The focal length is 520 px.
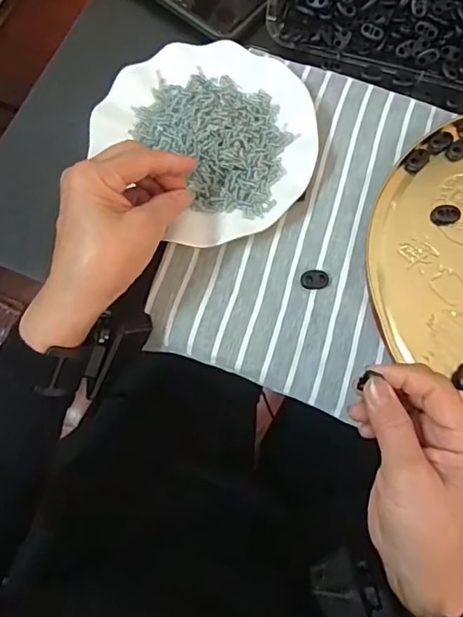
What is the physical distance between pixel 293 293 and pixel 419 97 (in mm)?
213

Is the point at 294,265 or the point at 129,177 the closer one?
the point at 129,177

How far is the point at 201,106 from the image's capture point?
0.414 m

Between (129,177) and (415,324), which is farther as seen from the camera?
(415,324)

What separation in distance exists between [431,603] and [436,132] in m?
0.338

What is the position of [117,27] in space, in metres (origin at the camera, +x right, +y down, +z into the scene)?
(-0.110, -0.276, 0.476)

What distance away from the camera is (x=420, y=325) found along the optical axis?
399 mm

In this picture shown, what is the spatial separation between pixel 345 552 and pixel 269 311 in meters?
0.165

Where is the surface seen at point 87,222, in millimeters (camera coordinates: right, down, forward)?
(-87, -55, 317)

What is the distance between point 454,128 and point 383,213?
0.104 m

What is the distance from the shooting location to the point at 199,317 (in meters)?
0.408

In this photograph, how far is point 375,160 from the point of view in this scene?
1.406 feet

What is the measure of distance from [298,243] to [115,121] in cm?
18.5

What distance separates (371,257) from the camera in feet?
1.336

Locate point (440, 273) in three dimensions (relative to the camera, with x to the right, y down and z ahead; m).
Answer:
(0.167, -0.031, 0.404)

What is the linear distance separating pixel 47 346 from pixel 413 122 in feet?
1.131

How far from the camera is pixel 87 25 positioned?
0.461 metres

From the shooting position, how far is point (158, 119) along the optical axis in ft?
1.412

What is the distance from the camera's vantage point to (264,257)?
414mm

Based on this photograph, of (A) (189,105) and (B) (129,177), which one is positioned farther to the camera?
(A) (189,105)

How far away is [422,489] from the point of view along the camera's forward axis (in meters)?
0.303
